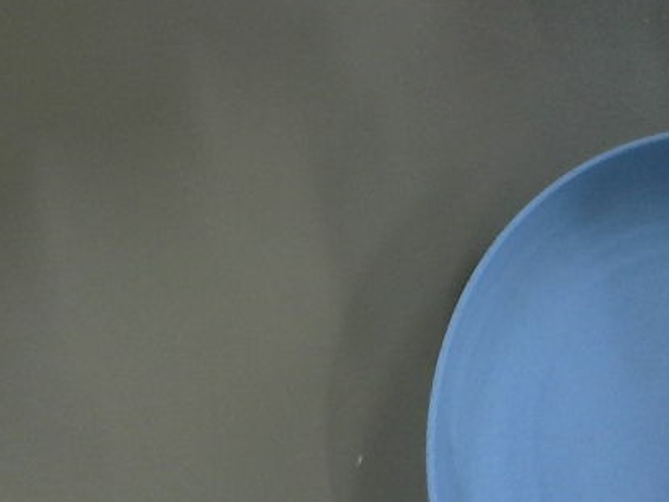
The actual distance between the point at [507, 418] and the point at [349, 106] is close to 0.131 m.
Looking through the camera, the point at [567, 72] is about 0.305 m away.
The distance from the camera to the point at [507, 418] is 0.272 m.
By my estimate, the point at [34, 324] is 0.266 m from the camera.
The range from the camera to the point at [67, 15] is 0.290 m.
